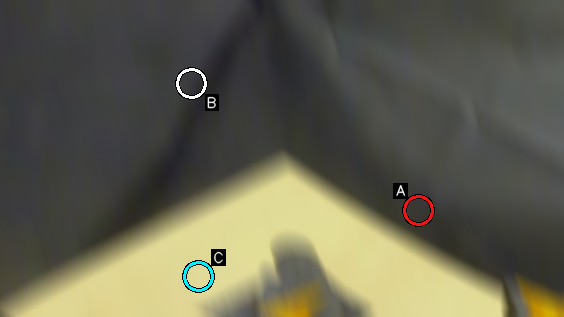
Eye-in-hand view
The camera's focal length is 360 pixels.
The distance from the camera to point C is 41 cm.
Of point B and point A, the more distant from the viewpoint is point B.
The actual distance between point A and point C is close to 50 cm.
